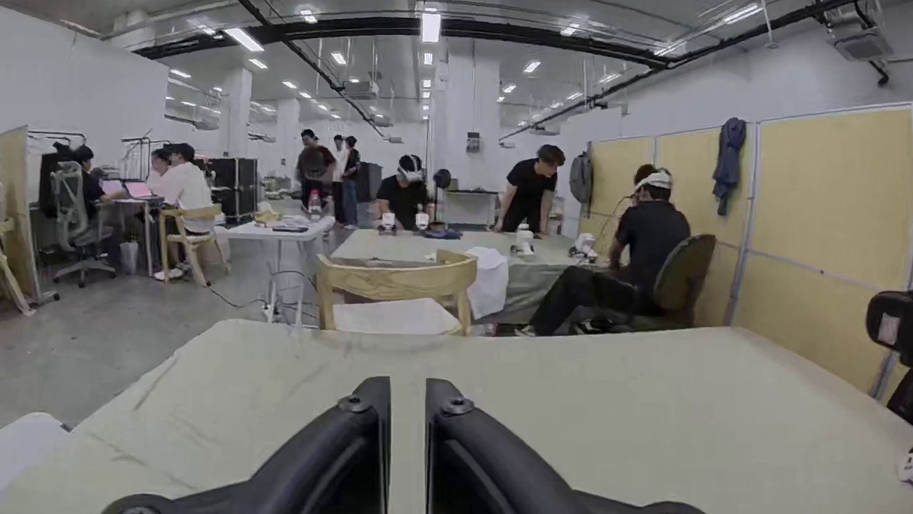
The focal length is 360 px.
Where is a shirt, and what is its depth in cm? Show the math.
Pixel: (411, 199)
Opposite edges: (379, 187), (422, 209)
Size in the image = sqrt((422 - 379)^2 + (209 - 187)^2) = 48 px
Physical size ≈ 43.9 cm
Depth = focal length * physical size / size in the image = 360 * 43.9 / 48 = 329.2 cm
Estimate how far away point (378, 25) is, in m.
5.688
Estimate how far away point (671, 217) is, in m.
1.423
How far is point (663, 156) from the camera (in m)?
2.114
